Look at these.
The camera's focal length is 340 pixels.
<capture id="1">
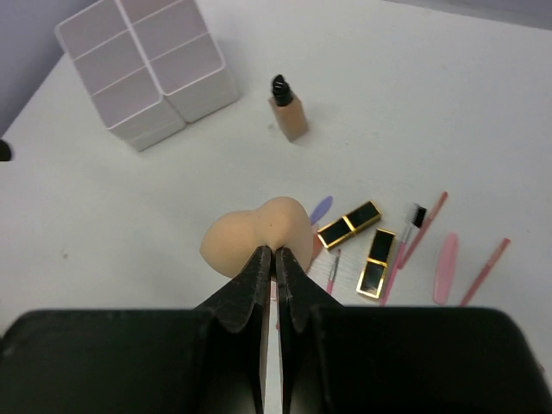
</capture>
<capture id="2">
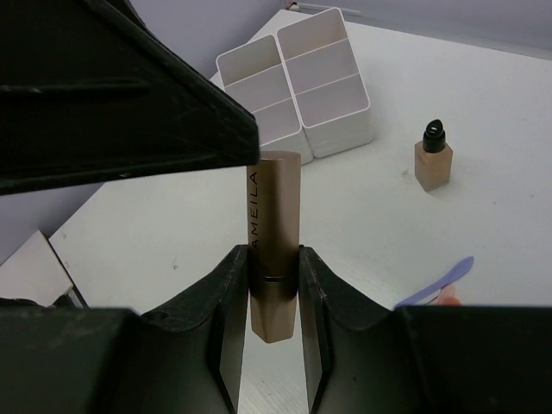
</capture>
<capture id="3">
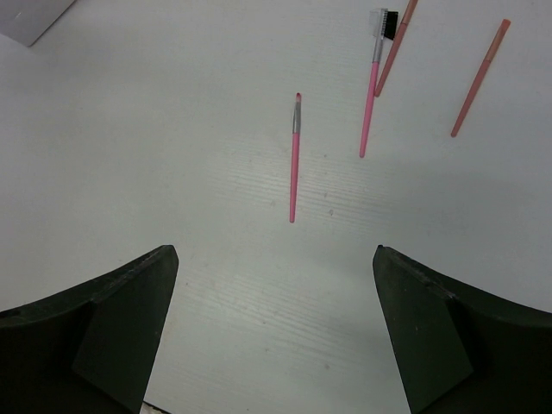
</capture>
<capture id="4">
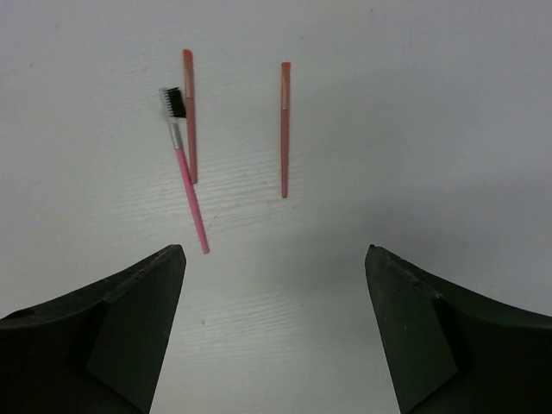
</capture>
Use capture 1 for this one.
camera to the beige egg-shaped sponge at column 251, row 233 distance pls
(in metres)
About 0.151 m.

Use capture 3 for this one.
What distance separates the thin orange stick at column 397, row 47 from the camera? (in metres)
0.294 m from the camera.

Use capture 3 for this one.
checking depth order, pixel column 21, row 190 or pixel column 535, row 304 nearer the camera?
Should be pixel column 535, row 304.

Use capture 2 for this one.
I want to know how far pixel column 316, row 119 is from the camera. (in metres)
Pixel column 316, row 119 sits about 0.472 m away.

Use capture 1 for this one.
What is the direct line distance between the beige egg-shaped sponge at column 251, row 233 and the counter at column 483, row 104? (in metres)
~0.404 m

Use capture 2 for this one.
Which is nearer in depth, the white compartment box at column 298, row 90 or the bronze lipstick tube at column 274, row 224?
The bronze lipstick tube is closer to the camera.

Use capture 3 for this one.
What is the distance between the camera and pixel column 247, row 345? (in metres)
Estimated at 0.304 m.

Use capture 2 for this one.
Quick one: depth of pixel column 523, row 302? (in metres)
I'd estimate 0.338 m.

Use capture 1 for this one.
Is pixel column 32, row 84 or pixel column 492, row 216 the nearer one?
The closer one is pixel column 492, row 216.

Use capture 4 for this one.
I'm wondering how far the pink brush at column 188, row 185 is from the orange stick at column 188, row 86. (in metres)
roughly 0.077 m

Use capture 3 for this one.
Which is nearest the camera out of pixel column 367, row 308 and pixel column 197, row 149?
Pixel column 367, row 308 is nearer.

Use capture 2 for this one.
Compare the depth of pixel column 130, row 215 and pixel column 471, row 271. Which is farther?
Pixel column 130, row 215, it's more distant.

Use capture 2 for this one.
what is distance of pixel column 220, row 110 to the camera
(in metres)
Estimated at 0.094 m.

